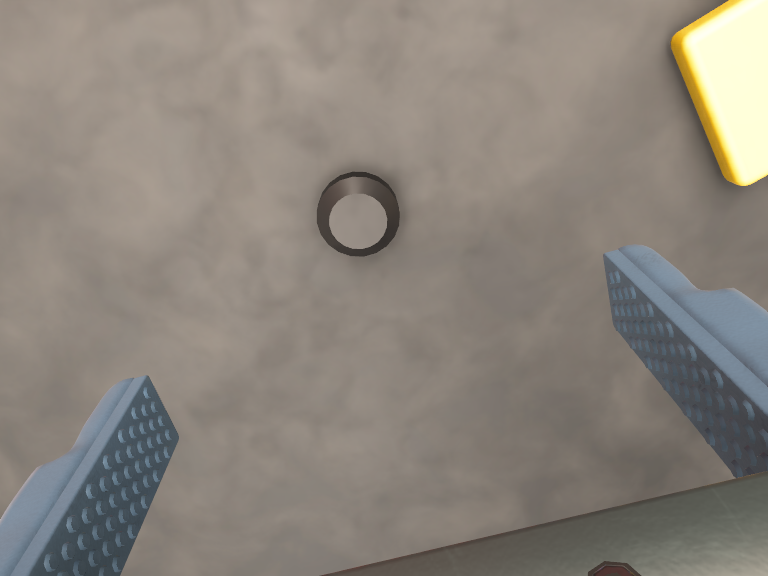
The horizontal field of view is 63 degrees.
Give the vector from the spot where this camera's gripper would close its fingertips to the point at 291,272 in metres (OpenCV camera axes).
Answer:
(-0.044, -0.022, 0.154)

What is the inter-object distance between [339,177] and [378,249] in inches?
1.47

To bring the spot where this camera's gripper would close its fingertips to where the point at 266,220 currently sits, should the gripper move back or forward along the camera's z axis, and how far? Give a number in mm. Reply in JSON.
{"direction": "forward", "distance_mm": 143}

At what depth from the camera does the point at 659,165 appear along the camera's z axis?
290 mm

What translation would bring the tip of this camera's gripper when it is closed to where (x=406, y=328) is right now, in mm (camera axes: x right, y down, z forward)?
(13, 6, 168)

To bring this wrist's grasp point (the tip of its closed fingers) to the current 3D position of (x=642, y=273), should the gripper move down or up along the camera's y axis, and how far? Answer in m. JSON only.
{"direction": "up", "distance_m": 0.018}

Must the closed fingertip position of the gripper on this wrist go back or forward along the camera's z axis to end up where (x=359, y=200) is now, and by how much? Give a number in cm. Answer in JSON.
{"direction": "forward", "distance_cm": 12.4}

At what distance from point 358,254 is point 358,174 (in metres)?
0.04

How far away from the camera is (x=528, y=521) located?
375mm

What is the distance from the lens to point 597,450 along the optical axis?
13.99 inches

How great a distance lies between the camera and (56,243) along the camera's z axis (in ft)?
0.97

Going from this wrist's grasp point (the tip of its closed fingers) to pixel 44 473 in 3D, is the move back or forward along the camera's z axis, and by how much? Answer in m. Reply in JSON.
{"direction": "back", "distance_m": 0.030}

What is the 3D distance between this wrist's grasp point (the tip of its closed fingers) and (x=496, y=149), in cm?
16.3

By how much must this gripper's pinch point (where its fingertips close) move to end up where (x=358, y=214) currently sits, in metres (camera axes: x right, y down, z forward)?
(-0.010, -0.048, 0.126)

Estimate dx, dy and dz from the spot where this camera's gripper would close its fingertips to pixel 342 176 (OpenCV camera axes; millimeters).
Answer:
(-18, -65, 131)

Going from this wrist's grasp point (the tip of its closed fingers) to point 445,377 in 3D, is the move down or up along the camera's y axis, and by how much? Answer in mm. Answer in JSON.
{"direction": "down", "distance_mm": 33}

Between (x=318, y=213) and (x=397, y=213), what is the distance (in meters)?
0.04

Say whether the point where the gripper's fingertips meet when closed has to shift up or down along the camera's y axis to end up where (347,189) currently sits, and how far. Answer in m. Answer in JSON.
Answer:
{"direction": "up", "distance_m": 0.058}

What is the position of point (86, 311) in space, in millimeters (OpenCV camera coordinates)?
(-147, 12, 310)

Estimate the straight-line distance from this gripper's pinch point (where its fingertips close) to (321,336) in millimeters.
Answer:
171
